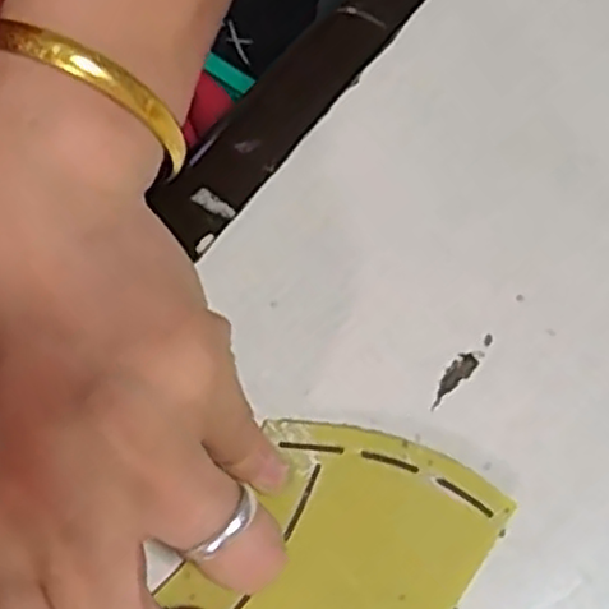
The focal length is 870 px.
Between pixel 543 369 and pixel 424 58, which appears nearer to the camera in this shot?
pixel 543 369

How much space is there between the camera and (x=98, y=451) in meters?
0.18

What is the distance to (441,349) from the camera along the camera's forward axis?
10.45 inches

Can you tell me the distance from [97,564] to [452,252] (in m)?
0.15

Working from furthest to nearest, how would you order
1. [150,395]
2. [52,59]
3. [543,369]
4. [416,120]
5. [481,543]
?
[416,120] > [543,369] > [481,543] > [52,59] > [150,395]

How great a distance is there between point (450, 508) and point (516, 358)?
2.07 inches

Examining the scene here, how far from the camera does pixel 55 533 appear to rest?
0.18 m

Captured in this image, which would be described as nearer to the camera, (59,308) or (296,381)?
(59,308)

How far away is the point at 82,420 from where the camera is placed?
0.580 feet

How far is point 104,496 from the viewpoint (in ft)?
0.58

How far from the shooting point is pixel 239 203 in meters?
0.29

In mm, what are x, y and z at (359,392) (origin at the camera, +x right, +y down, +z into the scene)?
(16, 27, 260)

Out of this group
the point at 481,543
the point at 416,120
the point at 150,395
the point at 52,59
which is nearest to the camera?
the point at 150,395

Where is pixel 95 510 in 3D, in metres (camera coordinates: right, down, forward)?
(-0.044, 0.043, 0.177)

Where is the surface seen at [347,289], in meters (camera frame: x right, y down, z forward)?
(0.013, -0.004, 0.274)

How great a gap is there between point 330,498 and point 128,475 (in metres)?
0.08

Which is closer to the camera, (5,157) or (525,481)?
(5,157)

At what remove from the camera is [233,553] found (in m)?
0.19

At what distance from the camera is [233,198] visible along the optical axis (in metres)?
0.29

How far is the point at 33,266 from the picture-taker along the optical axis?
0.621ft

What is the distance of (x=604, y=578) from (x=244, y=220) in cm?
15.1

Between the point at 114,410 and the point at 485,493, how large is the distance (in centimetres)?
11.7
